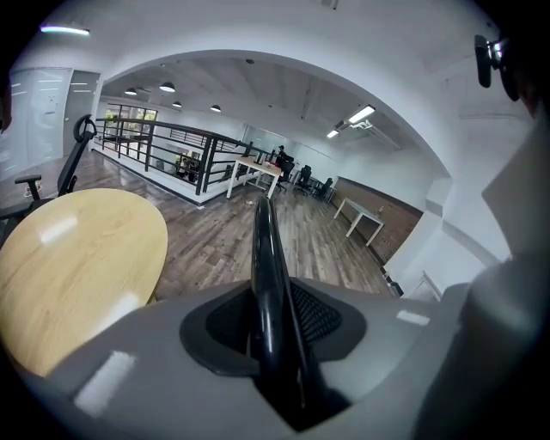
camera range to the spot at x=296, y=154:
559.3 cm.
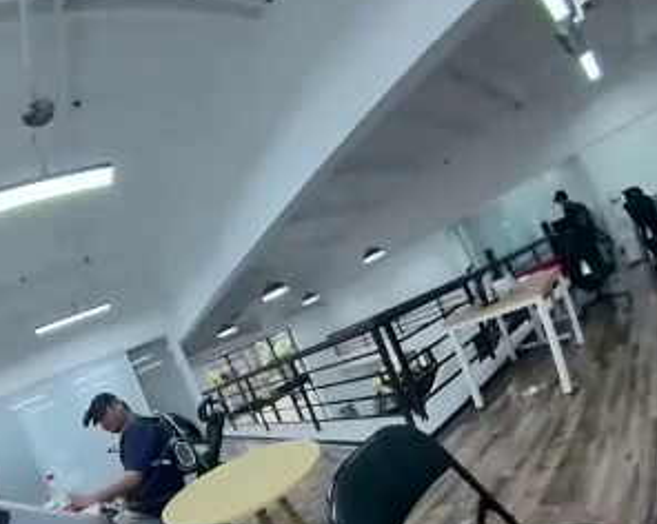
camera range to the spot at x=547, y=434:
171.7 cm.
